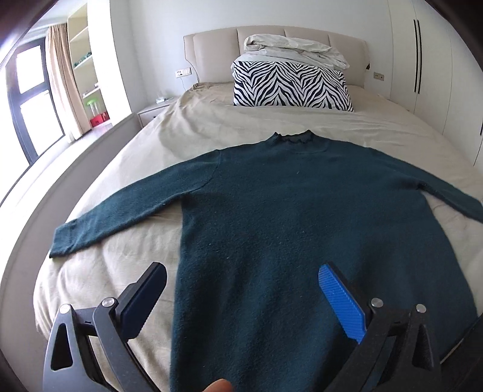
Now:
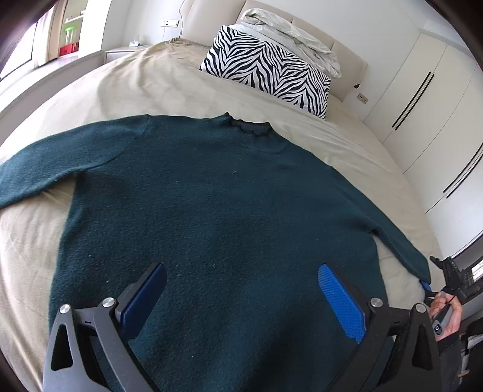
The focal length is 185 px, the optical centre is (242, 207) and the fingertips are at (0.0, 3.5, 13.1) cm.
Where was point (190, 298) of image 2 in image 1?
[292, 255]
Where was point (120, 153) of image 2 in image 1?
[210, 178]
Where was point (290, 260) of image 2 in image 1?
[357, 219]
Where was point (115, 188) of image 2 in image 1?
[217, 200]
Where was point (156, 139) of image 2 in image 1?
[233, 164]
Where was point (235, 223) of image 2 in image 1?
[310, 203]
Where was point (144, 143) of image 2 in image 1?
[225, 168]
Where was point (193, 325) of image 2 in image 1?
[297, 274]
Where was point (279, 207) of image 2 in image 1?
[338, 186]
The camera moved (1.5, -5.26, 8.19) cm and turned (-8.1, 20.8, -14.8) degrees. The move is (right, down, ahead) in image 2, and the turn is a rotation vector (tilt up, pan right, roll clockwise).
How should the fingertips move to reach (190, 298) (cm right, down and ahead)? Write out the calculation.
Match in image 1: (292, 255)
Lens distortion: too large to triangulate
Estimated depth: about 15.2 cm
Right of the camera: about -4.8 cm
Down from the camera: about 8.3 cm
From the fingertips = (right, down, depth) - fingertips = (-4.8, 8.3, 15.2) - (0.0, 3.5, 13.1) = (-4.8, 4.8, 2.1) cm
Between the fingers? no
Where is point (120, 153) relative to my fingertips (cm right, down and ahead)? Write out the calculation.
Match in image 1: (210, 178)
Lens distortion: too large to triangulate
Estimated depth: about 20.5 cm
Right of the camera: about -16.6 cm
Down from the camera: about -7.5 cm
From the fingertips = (right, down, depth) - fingertips = (-16.6, -7.5, 20.5) - (0.0, 3.5, 13.1) = (-16.6, -11.0, 7.4) cm
Between the fingers? no
